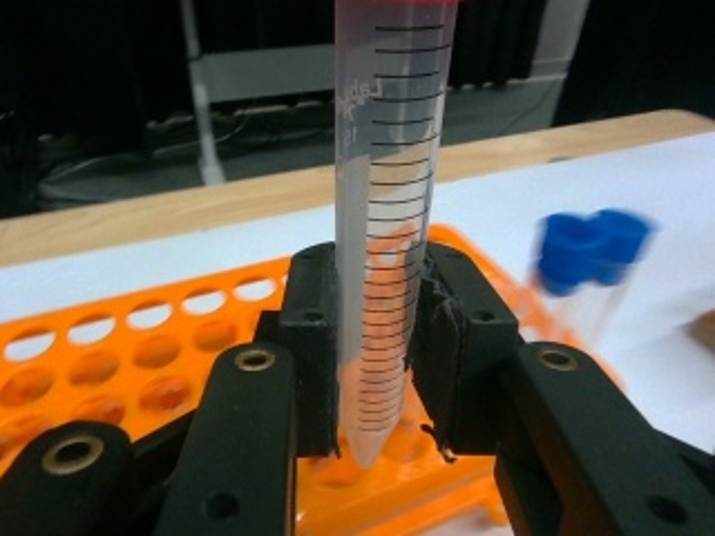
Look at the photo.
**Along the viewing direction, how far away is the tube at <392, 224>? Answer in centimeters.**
Around 7.2 cm.

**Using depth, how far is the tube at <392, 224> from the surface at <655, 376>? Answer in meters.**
Around 0.237 m.

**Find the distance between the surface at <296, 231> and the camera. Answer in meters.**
Around 0.335 m.

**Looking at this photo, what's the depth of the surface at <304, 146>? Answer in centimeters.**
Around 189.8 cm.

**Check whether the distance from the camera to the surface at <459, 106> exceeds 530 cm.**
No.

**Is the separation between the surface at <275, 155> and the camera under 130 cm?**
No.

